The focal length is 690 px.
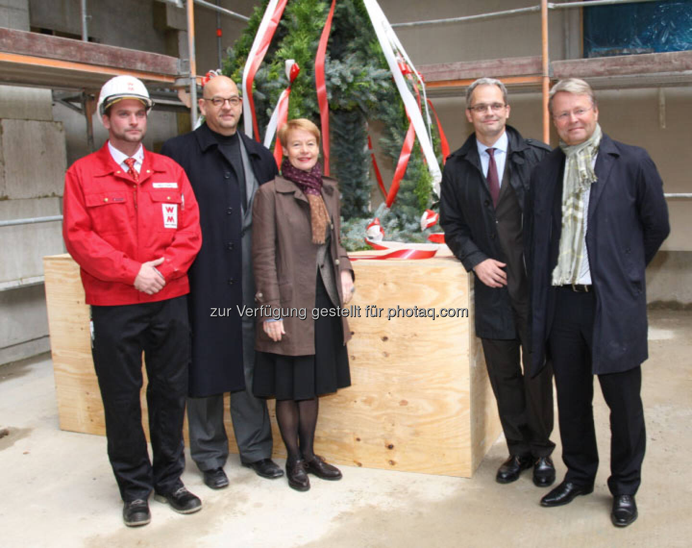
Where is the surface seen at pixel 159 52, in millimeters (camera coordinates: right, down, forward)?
(-2183, -2594, 8055)

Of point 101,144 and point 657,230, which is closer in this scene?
point 657,230

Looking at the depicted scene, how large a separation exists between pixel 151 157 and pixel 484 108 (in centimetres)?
140

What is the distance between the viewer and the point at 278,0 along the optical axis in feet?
12.8

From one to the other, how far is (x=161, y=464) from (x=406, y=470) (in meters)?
1.14

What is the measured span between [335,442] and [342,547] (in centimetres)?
80

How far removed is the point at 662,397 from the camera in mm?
4195

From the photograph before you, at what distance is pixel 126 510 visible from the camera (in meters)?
2.87

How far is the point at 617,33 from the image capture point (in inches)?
255

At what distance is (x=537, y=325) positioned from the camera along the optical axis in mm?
2740

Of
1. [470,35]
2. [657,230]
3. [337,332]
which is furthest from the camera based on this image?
[470,35]

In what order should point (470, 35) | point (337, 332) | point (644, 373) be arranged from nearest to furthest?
1. point (337, 332)
2. point (644, 373)
3. point (470, 35)

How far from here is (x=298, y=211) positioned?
297 centimetres

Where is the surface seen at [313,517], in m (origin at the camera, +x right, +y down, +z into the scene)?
(-0.14, 1.01, 2.86)

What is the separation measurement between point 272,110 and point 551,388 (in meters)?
2.12

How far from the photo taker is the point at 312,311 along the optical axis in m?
2.98

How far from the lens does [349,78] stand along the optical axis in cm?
376

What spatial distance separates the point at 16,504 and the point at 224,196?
1680 millimetres

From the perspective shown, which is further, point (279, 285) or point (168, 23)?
point (168, 23)

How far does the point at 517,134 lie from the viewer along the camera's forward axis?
118 inches

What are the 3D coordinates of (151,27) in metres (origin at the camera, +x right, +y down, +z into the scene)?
(-2.26, -2.87, 8.00)

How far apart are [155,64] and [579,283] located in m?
3.50

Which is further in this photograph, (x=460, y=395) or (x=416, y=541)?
(x=460, y=395)
